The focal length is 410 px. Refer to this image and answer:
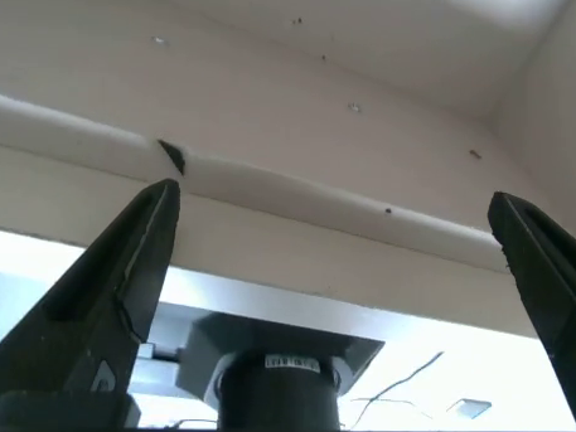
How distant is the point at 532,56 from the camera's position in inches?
9.34

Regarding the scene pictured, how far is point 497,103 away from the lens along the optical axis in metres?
0.258

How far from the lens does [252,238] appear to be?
0.142 meters

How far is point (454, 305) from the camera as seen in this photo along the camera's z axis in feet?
0.491

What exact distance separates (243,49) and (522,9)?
16.3 cm

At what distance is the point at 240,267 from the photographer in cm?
13.2

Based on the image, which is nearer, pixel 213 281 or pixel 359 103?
pixel 213 281

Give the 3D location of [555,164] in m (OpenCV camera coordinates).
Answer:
(0.136, -0.026, 0.202)

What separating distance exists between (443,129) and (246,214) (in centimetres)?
14.0

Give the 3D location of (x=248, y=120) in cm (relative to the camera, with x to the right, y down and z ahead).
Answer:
(-1.5, -3.8, 16.6)

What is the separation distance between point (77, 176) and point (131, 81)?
0.046 m

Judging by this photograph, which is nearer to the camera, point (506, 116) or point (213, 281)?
point (213, 281)

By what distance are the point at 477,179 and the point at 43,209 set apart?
17.9cm

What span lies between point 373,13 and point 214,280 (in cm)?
18.8

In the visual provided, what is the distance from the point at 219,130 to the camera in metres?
0.154

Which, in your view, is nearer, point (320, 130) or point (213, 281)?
point (213, 281)

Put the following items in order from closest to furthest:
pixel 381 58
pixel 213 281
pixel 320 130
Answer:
pixel 213 281 → pixel 320 130 → pixel 381 58

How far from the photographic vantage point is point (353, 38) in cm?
24.2

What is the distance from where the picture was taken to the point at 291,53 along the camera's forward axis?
0.782 feet

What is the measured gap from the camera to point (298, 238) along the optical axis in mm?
150

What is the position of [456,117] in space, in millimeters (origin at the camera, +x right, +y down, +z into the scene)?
(107, -62, 255)

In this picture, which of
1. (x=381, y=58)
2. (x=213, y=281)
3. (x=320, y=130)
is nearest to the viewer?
(x=213, y=281)

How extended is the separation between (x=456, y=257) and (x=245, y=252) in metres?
0.090
